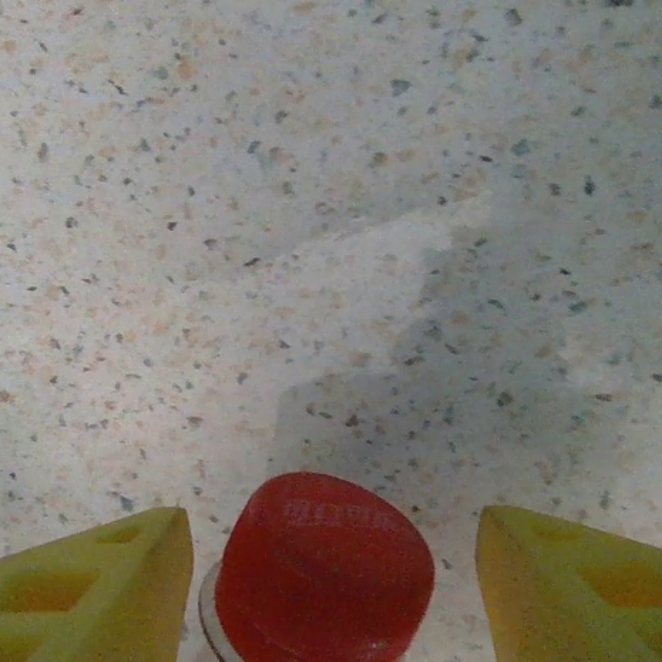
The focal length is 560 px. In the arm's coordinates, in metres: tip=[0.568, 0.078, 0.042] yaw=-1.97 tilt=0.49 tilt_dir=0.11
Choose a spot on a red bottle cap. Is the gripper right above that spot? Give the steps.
Red bottle cap: at (323, 563)
Where the gripper would land: (333, 532)
Error right in the picture ≈ -0.001 m
Error up in the picture ≈ -0.004 m
Picture right, in the arm's axes = (cos(yaw), sin(yaw)) = (cos(-1.97), sin(-1.97)) = (-0.389, -0.921)
Picture up, in the arm's axes = (-sin(yaw), cos(yaw)) = (0.921, -0.389)
Move = error right · picture right + error up · picture up = -0.001 · (-0.389, -0.921) + (-0.004) · (0.921, -0.389) = (-0.003, 0.002) m
Goal = tip + move = (0.568, 0.078) + (-0.003, 0.002) = (0.565, 0.080) m
Distance to move = √((-0.003)² + 0.002²) = 0.004 m
Lined up (within 0.02 m)? 0.004 < 0.02, so yes
